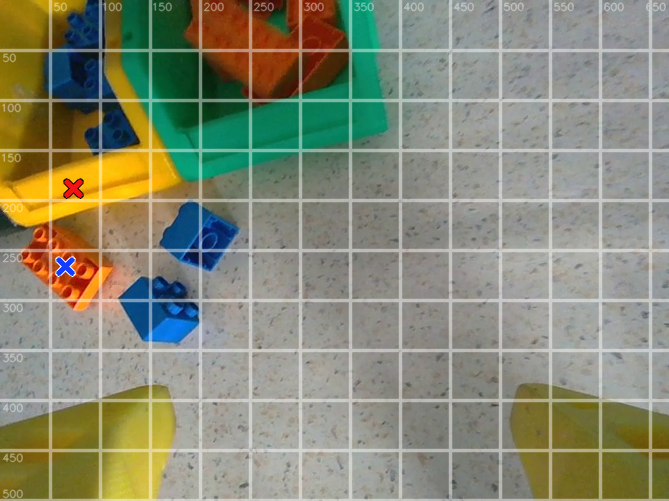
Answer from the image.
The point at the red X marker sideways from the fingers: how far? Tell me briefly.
160mm left to line up with the point at the red X marker.

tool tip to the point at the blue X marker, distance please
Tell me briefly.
It measures 241mm.

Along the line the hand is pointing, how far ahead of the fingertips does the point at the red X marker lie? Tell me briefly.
That'd be 167mm.

